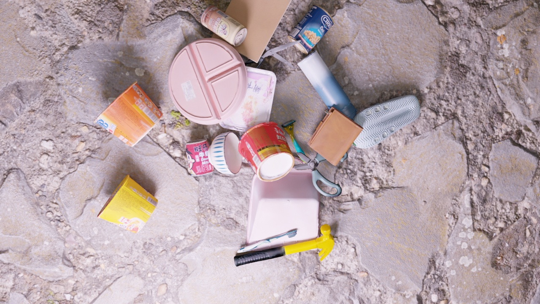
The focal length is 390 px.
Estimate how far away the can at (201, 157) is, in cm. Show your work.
Edge pixels: (195, 140), (201, 175)
Real span across the view ≈ 9.9 cm
Span in the image = √((201 - 195)² + (175 - 140)²) = 36 px
Distance = focal length × real span / span in the image = 390 × 9.9 / 36 = 107.2 cm
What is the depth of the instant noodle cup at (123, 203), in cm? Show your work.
Edge pixels: (128, 175), (98, 217)
Real span across the view ≈ 14.2 cm
Span in the image = √((128 - 98)² + (217 - 175)²) = 52 px
Distance = focal length × real span / span in the image = 390 × 14.2 / 52 = 106.5 cm
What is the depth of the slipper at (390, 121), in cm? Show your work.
Edge pixels: (353, 141), (420, 108)
Real span across the view ≈ 21.2 cm
Span in the image = √((420 - 353)² + (141 - 108)²) = 75 px
Distance = focal length × real span / span in the image = 390 × 21.2 / 75 = 110.2 cm
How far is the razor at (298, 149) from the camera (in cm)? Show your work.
Edge pixels: (288, 121), (299, 163)
Real span across the view ≈ 12.7 cm
Span in the image = √((299 - 288)² + (163 - 121)²) = 43 px
Distance = focal length × real span / span in the image = 390 × 12.7 / 43 = 115.2 cm
